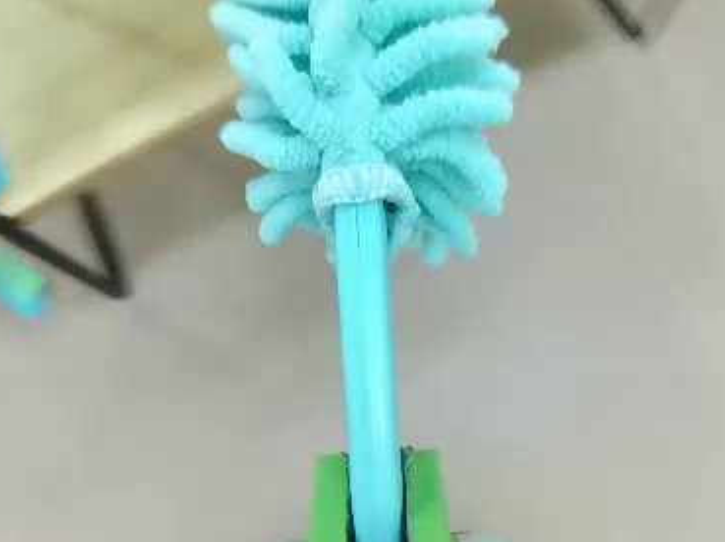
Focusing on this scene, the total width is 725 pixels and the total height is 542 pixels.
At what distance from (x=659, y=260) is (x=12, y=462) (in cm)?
45.0

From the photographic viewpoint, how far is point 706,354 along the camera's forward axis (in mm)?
426

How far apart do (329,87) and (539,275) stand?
0.339 meters

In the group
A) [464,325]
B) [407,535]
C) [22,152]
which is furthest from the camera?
[464,325]

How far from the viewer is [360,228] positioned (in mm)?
129

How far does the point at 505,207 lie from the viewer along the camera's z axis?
455 mm

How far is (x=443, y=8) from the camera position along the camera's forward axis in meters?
0.133

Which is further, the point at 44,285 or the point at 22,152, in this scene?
the point at 44,285

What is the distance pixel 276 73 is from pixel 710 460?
1.320 feet

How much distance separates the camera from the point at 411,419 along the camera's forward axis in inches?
16.74

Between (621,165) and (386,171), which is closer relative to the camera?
(386,171)

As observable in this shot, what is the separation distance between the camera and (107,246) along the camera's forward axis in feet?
1.508

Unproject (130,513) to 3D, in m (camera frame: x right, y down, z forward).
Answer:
(-0.146, 0.153, 0.417)

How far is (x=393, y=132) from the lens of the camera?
12.8 cm

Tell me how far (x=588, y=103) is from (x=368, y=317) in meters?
0.397

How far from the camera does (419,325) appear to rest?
0.439 m

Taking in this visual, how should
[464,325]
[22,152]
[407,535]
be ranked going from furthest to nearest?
[464,325] > [22,152] > [407,535]

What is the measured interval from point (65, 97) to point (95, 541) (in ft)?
0.912

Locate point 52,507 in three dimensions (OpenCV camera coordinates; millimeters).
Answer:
(-203, 155, 419)

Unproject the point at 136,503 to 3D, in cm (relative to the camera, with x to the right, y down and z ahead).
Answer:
(-14.2, 14.7, 41.8)

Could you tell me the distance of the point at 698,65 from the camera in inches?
18.69

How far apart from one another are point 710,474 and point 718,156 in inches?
8.56

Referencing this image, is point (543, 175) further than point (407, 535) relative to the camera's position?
Yes
